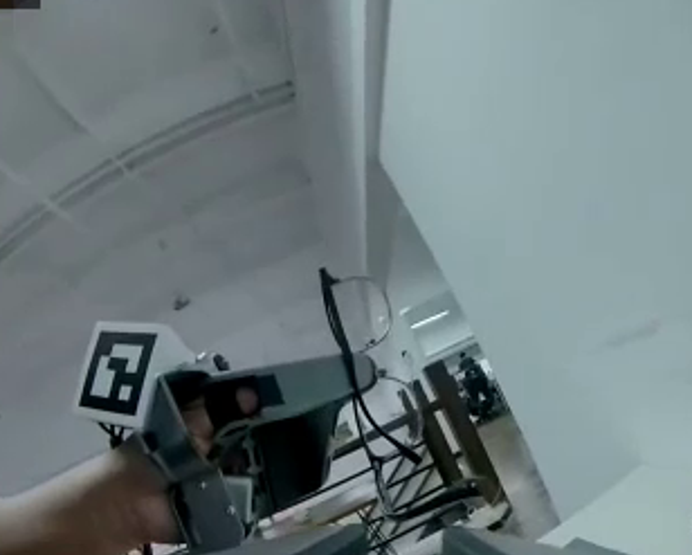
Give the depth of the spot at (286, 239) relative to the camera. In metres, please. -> 4.469 metres
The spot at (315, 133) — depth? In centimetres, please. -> 250.0 centimetres
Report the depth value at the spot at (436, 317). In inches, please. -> 189.4 inches
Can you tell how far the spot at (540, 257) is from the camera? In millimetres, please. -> 705 millimetres
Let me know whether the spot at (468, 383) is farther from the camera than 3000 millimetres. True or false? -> true
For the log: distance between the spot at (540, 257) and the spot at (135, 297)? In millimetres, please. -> 4571 millimetres
